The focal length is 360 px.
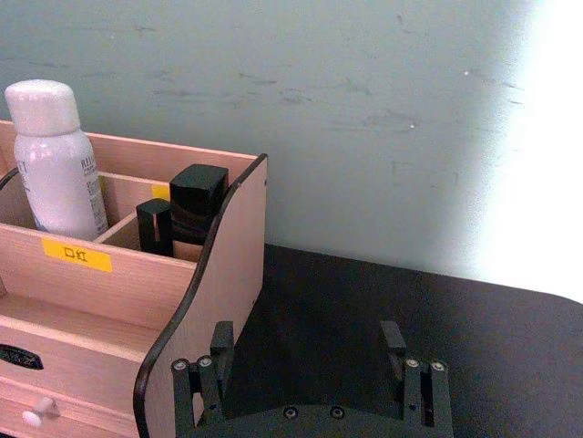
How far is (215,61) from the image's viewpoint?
359mm

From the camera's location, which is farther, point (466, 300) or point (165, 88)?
point (165, 88)

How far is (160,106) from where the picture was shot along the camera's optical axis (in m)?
0.39

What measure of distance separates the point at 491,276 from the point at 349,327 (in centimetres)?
19.6

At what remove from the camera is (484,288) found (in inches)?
14.94

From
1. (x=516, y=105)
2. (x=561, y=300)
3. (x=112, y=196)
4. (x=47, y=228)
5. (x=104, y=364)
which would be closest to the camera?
(x=104, y=364)

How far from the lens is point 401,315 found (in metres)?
0.33

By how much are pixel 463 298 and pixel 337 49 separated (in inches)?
10.78

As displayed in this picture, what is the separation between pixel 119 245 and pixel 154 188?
0.05 metres

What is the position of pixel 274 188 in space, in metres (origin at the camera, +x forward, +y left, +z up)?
(0.410, 0.016, 0.035)

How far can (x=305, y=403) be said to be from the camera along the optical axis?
25.1 cm

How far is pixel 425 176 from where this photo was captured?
0.37 meters

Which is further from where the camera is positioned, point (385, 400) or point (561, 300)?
point (561, 300)

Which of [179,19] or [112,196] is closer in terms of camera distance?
[112,196]

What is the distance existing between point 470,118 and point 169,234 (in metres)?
0.29

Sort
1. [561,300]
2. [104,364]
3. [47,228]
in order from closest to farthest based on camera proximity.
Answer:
1. [104,364]
2. [47,228]
3. [561,300]

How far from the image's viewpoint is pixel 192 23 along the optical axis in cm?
34.7

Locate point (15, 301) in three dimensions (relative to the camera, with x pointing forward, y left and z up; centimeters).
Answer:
(25.8, 19.9, -6.0)

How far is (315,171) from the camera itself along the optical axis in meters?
0.39

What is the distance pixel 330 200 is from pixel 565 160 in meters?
0.23

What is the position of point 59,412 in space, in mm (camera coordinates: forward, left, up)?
(223, 144, -121)

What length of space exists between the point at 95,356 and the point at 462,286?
347 mm

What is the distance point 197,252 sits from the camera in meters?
0.23
